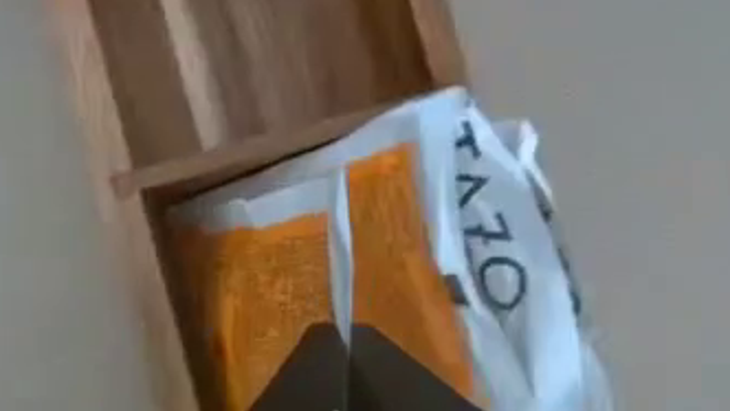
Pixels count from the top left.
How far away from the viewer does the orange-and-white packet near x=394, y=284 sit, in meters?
Approximately 0.131 m.
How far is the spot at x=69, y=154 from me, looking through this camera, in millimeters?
That's 179 mm.
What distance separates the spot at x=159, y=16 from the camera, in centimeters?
Looks like 17.8 cm.
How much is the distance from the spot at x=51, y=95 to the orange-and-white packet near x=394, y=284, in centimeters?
Approximately 10.8 cm.
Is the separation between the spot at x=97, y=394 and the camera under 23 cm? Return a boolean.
True
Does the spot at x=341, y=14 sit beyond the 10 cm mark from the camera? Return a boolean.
True
